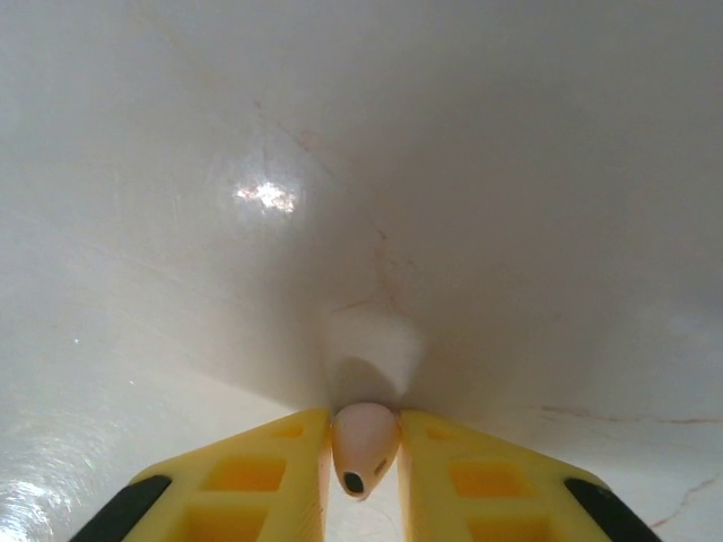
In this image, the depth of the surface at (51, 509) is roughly 0.16 metres.
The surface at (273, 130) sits 0.06 metres from the camera.
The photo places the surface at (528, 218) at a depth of 0.06 metres.
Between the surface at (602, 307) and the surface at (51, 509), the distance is 0.19 metres.
